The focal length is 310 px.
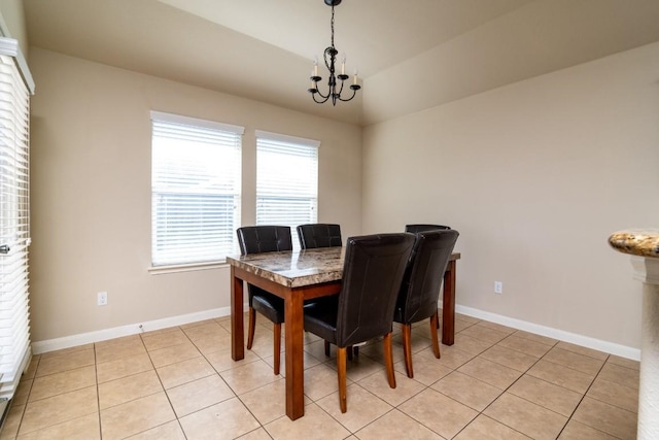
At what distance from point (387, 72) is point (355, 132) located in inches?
45.5

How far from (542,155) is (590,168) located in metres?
0.39

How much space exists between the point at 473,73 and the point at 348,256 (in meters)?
2.63

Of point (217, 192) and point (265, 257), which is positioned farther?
point (217, 192)

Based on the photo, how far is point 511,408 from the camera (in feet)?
6.06

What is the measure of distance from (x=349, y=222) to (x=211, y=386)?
118 inches

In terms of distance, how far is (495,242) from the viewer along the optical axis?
10.7ft

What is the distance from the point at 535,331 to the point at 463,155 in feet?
6.30

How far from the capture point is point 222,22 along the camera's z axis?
2.66m

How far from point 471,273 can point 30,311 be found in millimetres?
4059

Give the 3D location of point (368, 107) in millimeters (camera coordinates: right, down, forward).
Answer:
(529, -1539, 4289)

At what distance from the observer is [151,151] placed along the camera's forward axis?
2.98 m

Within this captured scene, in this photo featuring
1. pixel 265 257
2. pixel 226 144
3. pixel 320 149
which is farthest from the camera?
pixel 320 149

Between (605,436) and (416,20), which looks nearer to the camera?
(605,436)

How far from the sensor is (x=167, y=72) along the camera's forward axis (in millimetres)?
2955

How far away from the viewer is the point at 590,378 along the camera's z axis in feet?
7.12

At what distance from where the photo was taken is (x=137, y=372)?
223 cm

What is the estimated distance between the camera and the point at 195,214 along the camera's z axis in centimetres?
327

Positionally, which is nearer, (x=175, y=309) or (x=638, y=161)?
(x=638, y=161)

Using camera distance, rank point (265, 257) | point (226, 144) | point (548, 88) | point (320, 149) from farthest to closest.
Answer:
point (320, 149)
point (226, 144)
point (548, 88)
point (265, 257)

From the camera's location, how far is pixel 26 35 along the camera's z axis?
2.30 metres

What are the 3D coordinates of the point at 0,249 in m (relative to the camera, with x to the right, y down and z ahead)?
(-1.63, 0.15, 1.55)

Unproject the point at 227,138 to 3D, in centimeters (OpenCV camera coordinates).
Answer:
(-113, -90, 345)
